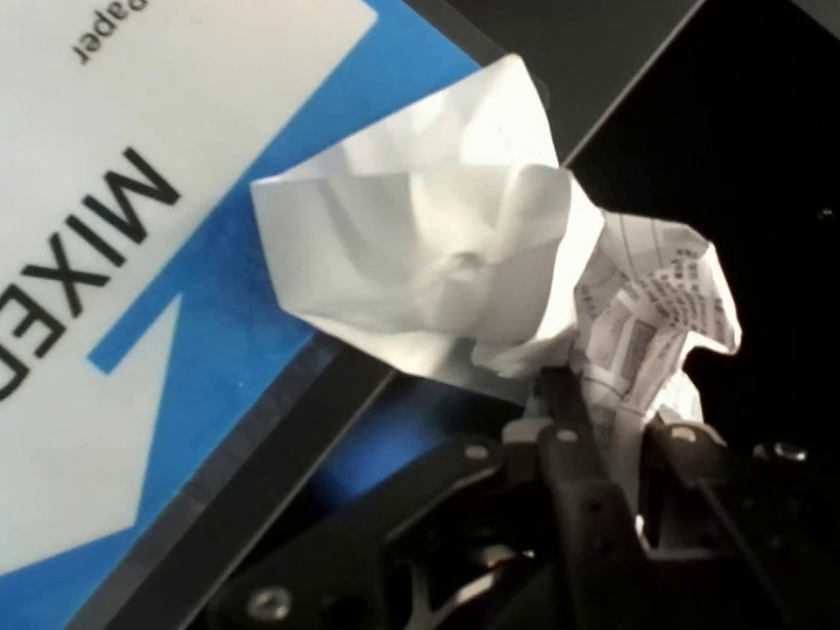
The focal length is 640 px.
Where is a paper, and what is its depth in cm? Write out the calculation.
Pixel: (451, 259)
Endpoints: (352, 136), (646, 421)
Span in pixels = √((646 - 352)² + (421 - 136)²) = 409 px
Physical span ≈ 9.1 cm
Distance = focal length × physical span / span in pixels = 640 × 9.1 / 409 = 14.2 cm
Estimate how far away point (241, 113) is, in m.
0.161
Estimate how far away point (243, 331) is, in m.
0.160
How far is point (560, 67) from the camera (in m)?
0.163
